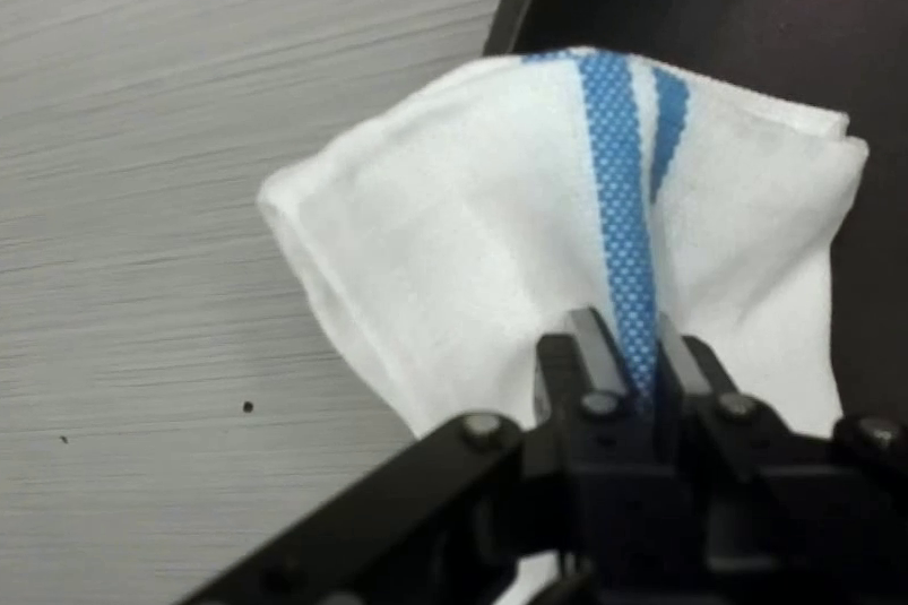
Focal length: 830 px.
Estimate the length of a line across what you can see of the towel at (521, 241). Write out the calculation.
Real size ≈ 12.2 cm
Opposite edges: (278, 242), (830, 241)
Size in pixels = √((830 − 278)² + (242 − 241)²) = 552 px
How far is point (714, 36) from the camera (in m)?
0.209
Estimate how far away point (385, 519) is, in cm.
10.0
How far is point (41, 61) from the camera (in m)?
0.288
